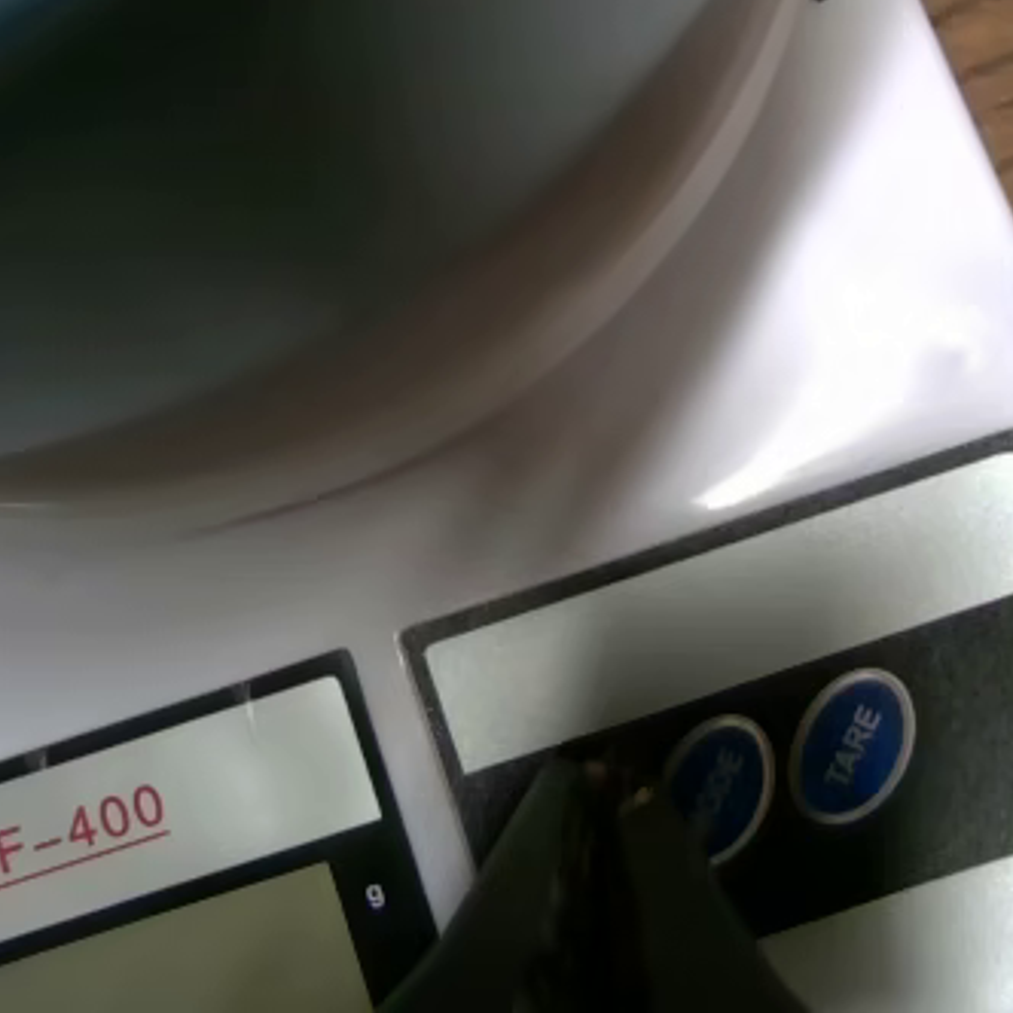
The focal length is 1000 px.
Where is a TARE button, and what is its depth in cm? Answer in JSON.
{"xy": [858, 724], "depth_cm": 9.6}
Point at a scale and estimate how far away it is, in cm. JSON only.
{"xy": [111, 758], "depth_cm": 9.9}
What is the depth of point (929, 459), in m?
0.098
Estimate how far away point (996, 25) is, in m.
0.129
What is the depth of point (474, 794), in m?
0.097
